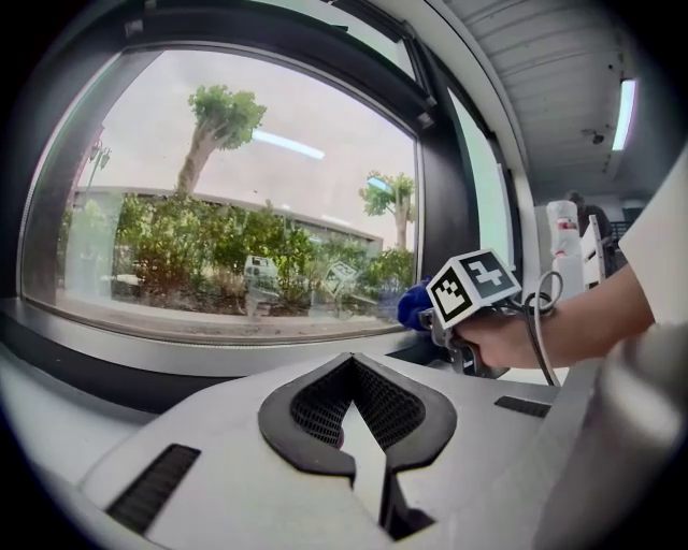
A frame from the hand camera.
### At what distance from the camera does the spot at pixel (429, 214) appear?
37.8 cm

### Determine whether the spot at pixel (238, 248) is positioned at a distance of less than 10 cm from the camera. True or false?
False

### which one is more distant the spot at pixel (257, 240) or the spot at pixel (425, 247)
The spot at pixel (425, 247)

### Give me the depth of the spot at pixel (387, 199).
36.8 cm

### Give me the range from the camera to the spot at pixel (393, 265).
38.6 cm

